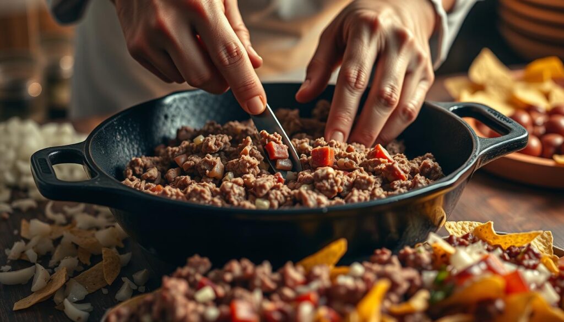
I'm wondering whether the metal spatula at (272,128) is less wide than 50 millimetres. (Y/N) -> Y
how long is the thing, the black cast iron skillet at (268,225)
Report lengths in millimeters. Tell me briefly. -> Somewhere around 314 millimetres.
